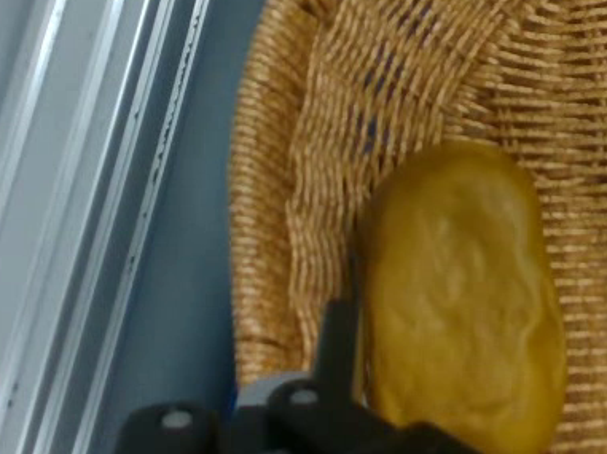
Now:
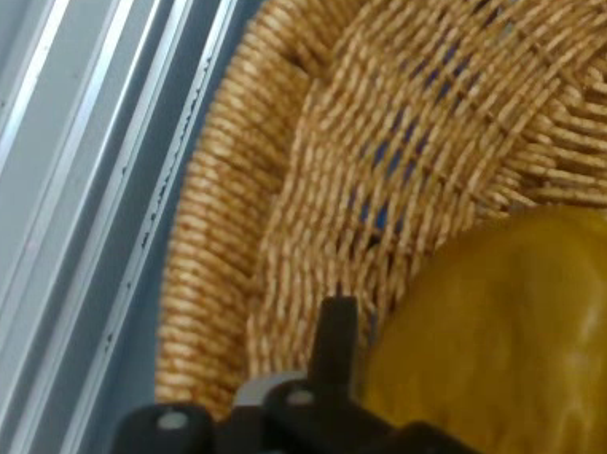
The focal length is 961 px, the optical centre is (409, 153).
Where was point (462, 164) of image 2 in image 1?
[431, 84]
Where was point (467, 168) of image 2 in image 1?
[435, 86]
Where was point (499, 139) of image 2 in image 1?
[458, 63]
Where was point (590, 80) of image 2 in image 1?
[525, 13]
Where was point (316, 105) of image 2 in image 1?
[322, 42]
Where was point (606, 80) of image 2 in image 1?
[537, 12]
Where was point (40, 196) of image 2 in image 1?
[68, 141]
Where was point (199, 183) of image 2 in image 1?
[248, 102]
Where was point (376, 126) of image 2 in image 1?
[365, 57]
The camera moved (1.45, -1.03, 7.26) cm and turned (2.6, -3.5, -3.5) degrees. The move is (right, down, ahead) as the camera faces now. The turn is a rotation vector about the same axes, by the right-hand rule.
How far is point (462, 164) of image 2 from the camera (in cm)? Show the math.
In image 1: (431, 84)
Lens distortion: small
Corrected for the turn = (431, 84) rotated by (-2.6, 3.5, 3.5) degrees = (493, 131)
Shift in y = 131 - 164 = -33 px
Pixels from centre = 131 - 153 = -22 px
Depth = (focal length * move down - pixels from centre * move ahead) / shift = (961 * (-1.03) - (-22) * 7.26) / (-33) = (-989.83 - (-159.72)) / (-33) = -830.11 / (-33) = 25.2 cm
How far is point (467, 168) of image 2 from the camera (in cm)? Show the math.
In image 1: (435, 86)
Lens distortion: small
Corrected for the turn = (435, 86) rotated by (-2.6, 3.5, 3.5) degrees = (496, 133)
Shift in y = 133 - 168 = -35 px
Pixels from centre = 133 - 153 = -20 px
Depth = (focal length * move down - pixels from centre * move ahead) / shift = (961 * (-1.03) - (-20) * 7.26) / (-35) = (-989.83 - (-145.2)) / (-35) = -844.63 / (-35) = 24.1 cm
